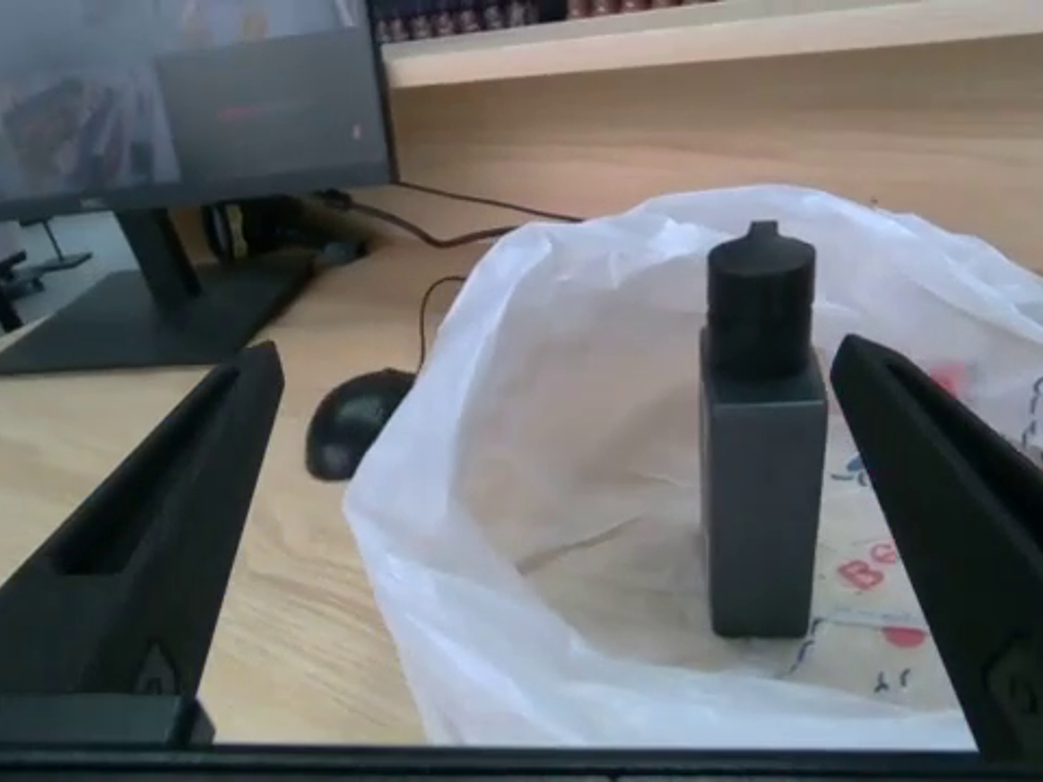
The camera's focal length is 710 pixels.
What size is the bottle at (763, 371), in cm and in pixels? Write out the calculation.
Physical span ≈ 14.6 cm
Edge pixels: (763, 222), (763, 635)
Span in pixels = 635 − 222 = 413 px
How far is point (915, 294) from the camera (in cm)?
32.8
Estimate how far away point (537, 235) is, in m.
0.279
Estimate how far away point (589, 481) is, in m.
0.341
